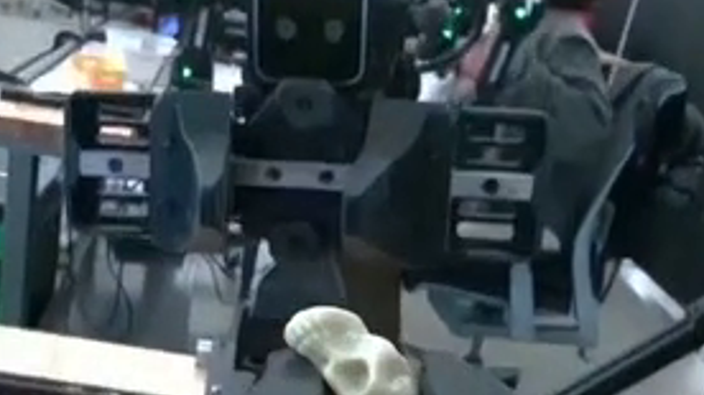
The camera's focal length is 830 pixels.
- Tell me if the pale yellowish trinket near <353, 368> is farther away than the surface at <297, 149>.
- no
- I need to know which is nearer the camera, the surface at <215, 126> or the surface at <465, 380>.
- the surface at <465, 380>
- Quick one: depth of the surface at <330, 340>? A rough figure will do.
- 10 cm
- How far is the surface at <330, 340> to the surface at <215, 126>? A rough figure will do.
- 21 cm
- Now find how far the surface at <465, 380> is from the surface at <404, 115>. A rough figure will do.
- 21 cm
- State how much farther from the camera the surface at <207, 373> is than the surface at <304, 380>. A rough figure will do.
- 67 cm
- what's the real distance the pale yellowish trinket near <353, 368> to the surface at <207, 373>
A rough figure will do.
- 70 cm
